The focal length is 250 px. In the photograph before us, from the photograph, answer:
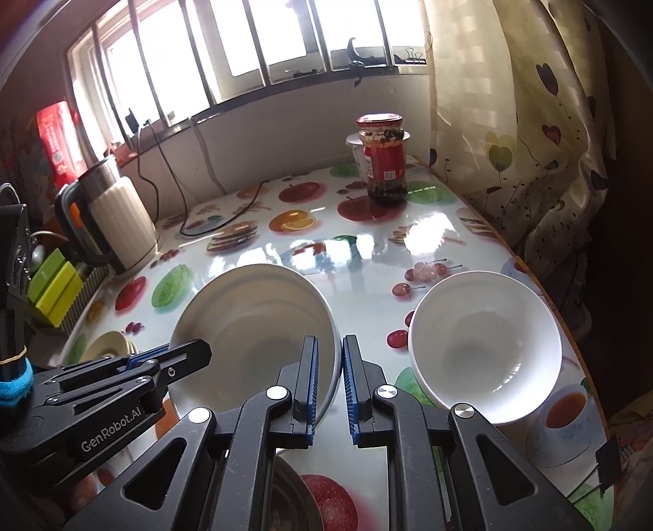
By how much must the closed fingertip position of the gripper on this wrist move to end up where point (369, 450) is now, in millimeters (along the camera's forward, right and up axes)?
(20, 30, -89)

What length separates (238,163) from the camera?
0.545m

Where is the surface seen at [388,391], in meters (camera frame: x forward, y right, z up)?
(0.078, 0.021, -0.039)

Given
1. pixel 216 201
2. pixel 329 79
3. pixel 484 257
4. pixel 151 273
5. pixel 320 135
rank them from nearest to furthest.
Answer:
pixel 484 257 < pixel 151 273 < pixel 329 79 < pixel 320 135 < pixel 216 201

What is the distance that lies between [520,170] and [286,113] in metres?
0.505

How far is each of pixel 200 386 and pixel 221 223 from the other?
38.5cm

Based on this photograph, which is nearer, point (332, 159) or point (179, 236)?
point (179, 236)

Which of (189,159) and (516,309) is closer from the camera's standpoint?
(516,309)

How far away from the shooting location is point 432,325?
0.162 m

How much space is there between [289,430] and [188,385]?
10.6 cm

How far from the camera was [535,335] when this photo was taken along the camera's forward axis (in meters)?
0.130

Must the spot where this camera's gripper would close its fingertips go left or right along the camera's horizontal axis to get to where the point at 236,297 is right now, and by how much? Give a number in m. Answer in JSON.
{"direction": "left", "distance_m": 0.061}

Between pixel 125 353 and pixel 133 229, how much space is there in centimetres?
28.7

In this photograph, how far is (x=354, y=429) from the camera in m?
0.066

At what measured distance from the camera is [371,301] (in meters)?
0.249

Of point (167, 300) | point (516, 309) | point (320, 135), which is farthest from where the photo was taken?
point (320, 135)

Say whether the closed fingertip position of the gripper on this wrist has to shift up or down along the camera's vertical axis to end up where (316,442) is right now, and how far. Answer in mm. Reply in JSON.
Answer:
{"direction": "down", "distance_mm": 89}

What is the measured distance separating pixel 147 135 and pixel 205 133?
0.587ft

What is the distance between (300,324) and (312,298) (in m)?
0.021

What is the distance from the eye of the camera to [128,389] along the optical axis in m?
0.067

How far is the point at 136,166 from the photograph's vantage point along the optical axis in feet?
1.618

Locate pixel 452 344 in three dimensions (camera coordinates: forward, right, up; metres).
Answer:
(0.171, 0.097, -0.051)

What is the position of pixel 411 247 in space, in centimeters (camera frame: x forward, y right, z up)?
(29.3, 10.4, 3.7)

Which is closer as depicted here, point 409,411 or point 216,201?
point 409,411

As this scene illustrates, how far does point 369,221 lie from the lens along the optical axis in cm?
35.2

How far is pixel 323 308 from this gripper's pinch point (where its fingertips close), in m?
0.021

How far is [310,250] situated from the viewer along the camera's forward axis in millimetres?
329
